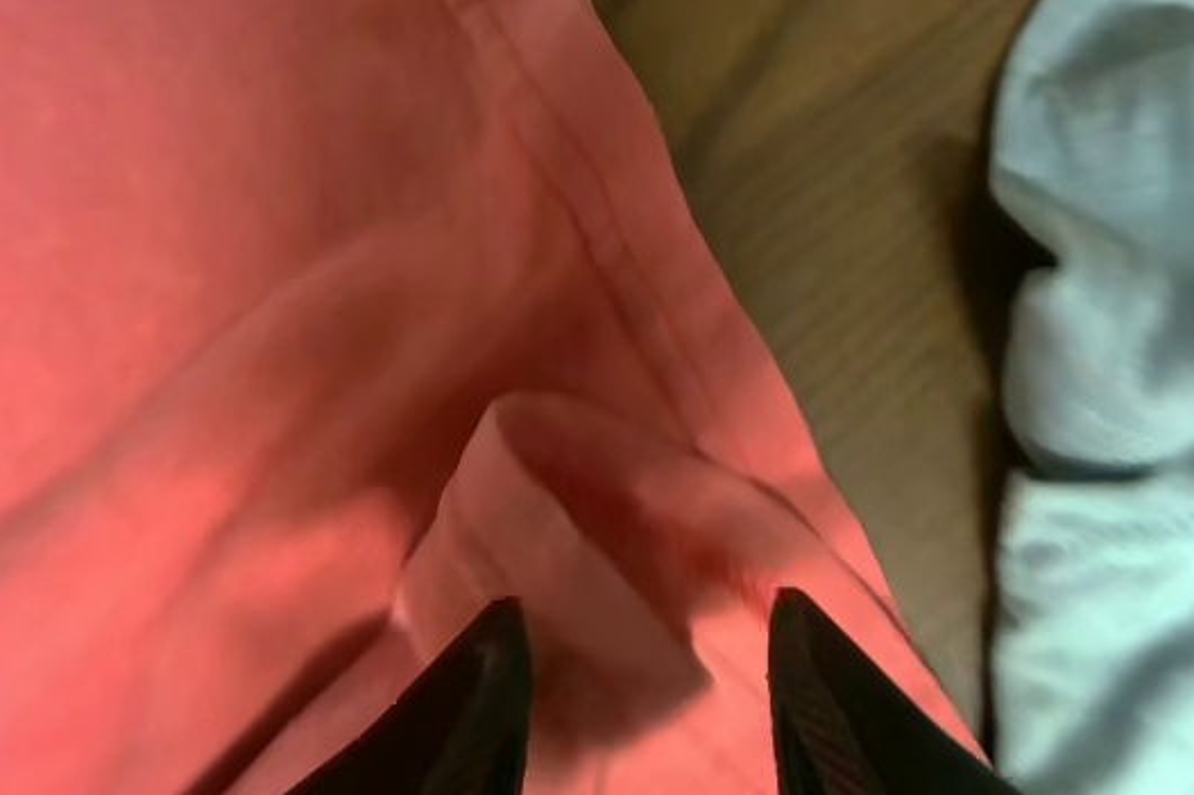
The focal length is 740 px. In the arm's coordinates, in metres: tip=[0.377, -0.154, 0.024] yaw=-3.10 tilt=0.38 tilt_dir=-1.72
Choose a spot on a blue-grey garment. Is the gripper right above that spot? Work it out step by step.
Blue-grey garment: at (1186, 152)
Where the gripper would land: (632, 594)
Error right in the image ≈ 0.083 m
Error up in the image ≈ 0.070 m
Image right, in the arm's axes = (cos(yaw), sin(yaw)) = (cos(-3.10), sin(-3.10)) = (-0.999, -0.042)
Image up, in the arm's axes = (-sin(yaw), cos(yaw)) = (0.042, -0.999)
Move = error right × image right + error up × image up = 0.083 × (-0.999, -0.042) + 0.070 × (0.042, -0.999) = (-0.080, -0.073) m
New position = tip + move = (0.377, -0.154) + (-0.080, -0.073) = (0.297, -0.227) m
Distance to move = √((-0.080)² + (-0.073)²) = 0.108 m
Lined up (within 0.02 m)? 0.108 ≥ 0.02, so no
